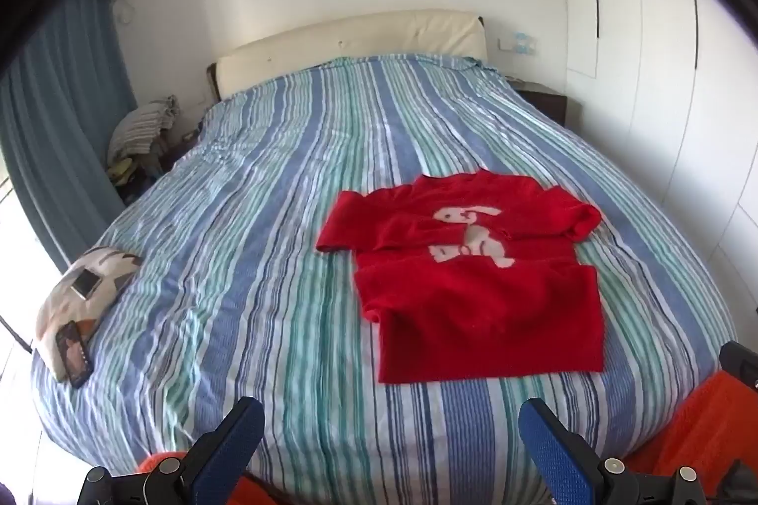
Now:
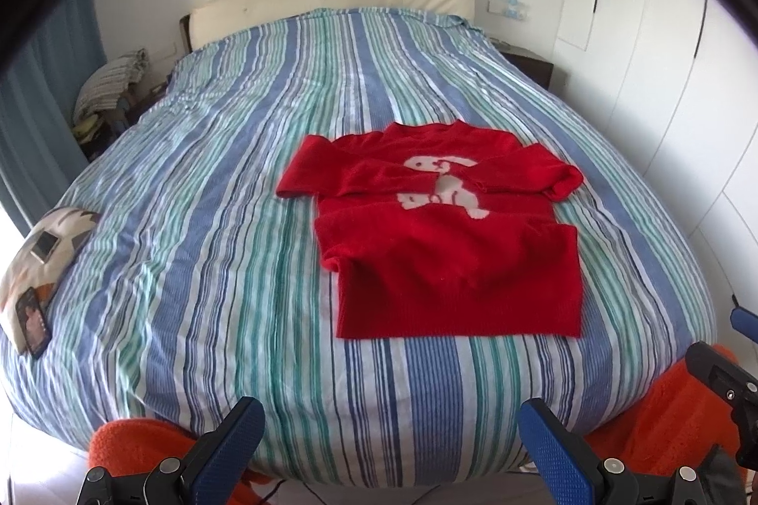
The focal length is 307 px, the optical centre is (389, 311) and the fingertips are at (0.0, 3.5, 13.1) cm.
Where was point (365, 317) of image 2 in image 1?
[404, 363]
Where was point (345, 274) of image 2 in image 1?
[385, 324]
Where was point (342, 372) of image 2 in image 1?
[384, 414]
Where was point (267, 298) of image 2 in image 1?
[313, 346]
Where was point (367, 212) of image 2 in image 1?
[403, 266]
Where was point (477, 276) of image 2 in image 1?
[505, 321]
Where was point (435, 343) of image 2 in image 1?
[468, 385]
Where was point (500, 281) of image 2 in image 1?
[526, 325]
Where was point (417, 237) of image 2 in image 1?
[449, 288]
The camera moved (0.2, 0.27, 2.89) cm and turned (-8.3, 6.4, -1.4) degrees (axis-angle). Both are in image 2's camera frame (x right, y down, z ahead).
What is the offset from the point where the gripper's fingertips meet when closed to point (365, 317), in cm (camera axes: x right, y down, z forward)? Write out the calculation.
Same point in image 1: (404, 363)
Lens distortion: small
Corrected for the turn = (404, 363) rotated by (8.3, -6.4, 1.4) degrees = (369, 318)
Shift in x = 369 − 365 = 4 px, too small to triangulate
Depth ≈ 28.8 cm
Right of the camera = (x − centre x) × depth / focal length = (365 − 389) × 28.8 / 307 = -2.3 cm
Down from the camera = (y − centre y) × depth / focal length = (317 − 311) × 28.8 / 307 = 0.6 cm
From the fingertips = (right, down, depth) − fingertips = (-2.3, 0.6, 28.8) − (0.0, 3.5, 13.1) = (-2.3, -2.9, 15.7) cm
Between the fingers? no
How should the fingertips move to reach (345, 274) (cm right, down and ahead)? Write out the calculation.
Same point in image 1: (385, 324)
Lens distortion: small
Corrected for the turn = (385, 324) rotated by (8.3, -6.4, 1.4) degrees = (351, 279)
Shift in x = 351 − 345 = 6 px, too small to triangulate
Depth ≈ 30.7 cm
Right of the camera = (x − centre x) × depth / focal length = (345 − 389) × 30.7 / 307 = -4.4 cm
Down from the camera = (y − centre y) × depth / focal length = (274 − 311) × 30.7 / 307 = -3.7 cm
From the fingertips = (right, down, depth) − fingertips = (-4.4, -3.7, 30.7) − (0.0, 3.5, 13.1) = (-4.4, -7.2, 17.6) cm
Between the fingers? no
